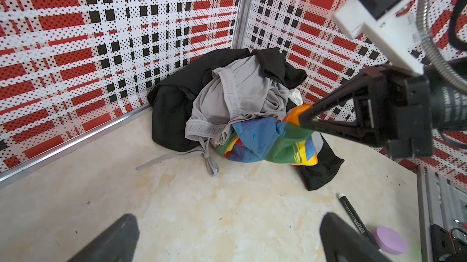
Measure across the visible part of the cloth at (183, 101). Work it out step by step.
Physical size: about 27.9 cm
Edge pixels: (159, 144), (213, 50)
Size in the image = sqrt((213 - 159)^2 + (144 - 50)^2) = 108 px
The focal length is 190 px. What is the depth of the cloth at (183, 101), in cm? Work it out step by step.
Depth = focal length * physical size / size in the image = 190 * 27.9 / 108 = 49.1 cm
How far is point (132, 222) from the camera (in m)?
0.10
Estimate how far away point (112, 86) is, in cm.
50.3
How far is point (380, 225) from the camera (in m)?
0.41
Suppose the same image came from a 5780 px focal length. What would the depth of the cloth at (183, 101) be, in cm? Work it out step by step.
Depth = focal length * physical size / size in the image = 5780 * 27.9 / 108 = 1493.2 cm
